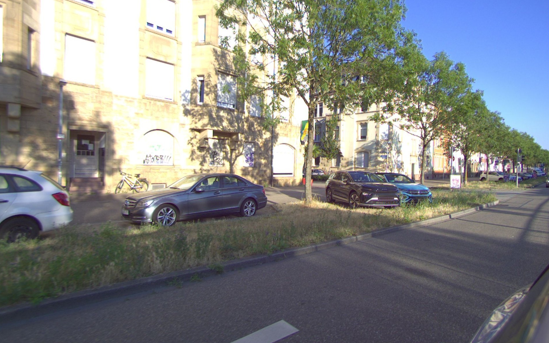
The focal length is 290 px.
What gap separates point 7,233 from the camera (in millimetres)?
5250

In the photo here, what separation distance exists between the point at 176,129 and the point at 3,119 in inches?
286

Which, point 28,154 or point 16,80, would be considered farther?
point 28,154

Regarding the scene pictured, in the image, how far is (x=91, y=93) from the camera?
1341 centimetres

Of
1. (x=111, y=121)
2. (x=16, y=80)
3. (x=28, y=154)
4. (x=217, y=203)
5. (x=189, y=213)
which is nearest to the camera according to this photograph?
(x=189, y=213)

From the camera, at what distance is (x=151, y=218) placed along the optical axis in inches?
294

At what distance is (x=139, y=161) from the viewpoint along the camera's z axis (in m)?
15.0

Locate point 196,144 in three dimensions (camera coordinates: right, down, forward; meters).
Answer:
(-4.71, -1.60, 17.32)

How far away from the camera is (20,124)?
11681 mm

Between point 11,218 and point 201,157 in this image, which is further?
point 201,157

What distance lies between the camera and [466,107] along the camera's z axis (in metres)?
16.4

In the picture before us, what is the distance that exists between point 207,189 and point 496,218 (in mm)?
9217

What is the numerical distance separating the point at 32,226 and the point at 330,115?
1498 inches

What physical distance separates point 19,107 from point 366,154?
34.7m

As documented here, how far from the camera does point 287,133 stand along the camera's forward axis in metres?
22.8

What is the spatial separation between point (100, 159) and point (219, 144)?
6753 millimetres

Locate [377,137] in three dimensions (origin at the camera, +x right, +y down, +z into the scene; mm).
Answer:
(13092, -4119, 36734)

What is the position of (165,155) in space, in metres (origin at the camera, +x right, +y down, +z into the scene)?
(-6.18, -0.84, 16.14)

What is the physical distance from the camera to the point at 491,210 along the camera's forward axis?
37.6ft

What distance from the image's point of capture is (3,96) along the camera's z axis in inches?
417

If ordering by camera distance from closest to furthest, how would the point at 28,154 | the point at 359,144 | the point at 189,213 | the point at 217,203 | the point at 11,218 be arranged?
the point at 11,218 → the point at 189,213 → the point at 217,203 → the point at 28,154 → the point at 359,144

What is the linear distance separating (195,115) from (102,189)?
246 inches

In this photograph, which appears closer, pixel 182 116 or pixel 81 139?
pixel 81 139
